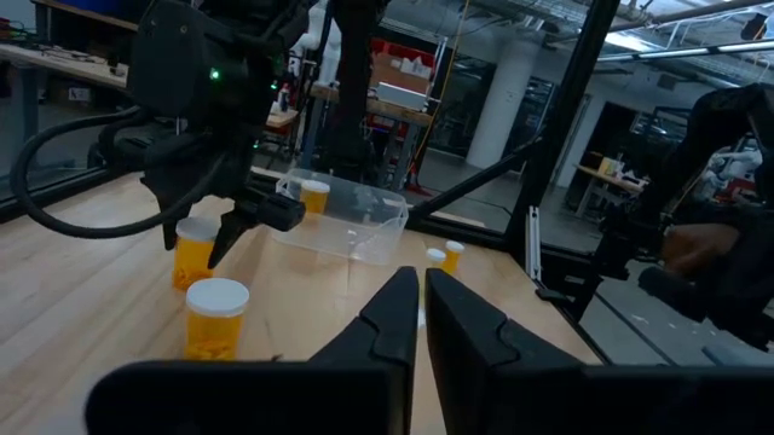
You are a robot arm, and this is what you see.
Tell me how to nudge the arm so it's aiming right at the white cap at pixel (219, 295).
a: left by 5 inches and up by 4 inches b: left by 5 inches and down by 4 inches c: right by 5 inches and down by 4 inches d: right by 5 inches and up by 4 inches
b
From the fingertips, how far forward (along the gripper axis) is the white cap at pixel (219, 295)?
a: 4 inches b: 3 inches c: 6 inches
c
